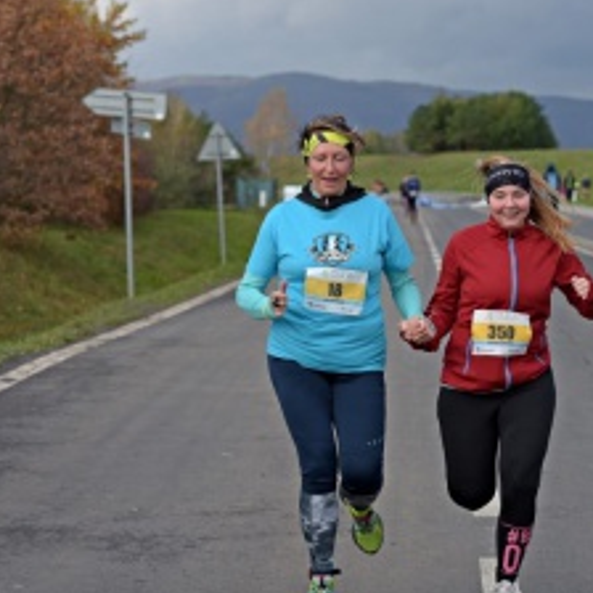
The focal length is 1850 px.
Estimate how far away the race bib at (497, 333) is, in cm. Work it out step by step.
Endpoints: (470, 332), (532, 332)
True size: about 22.4 cm
Apparent size = 532 - 470 = 62 px
Depth = focal length * true size / apparent size = 1850 * 22.4 / 62 = 668.4 cm
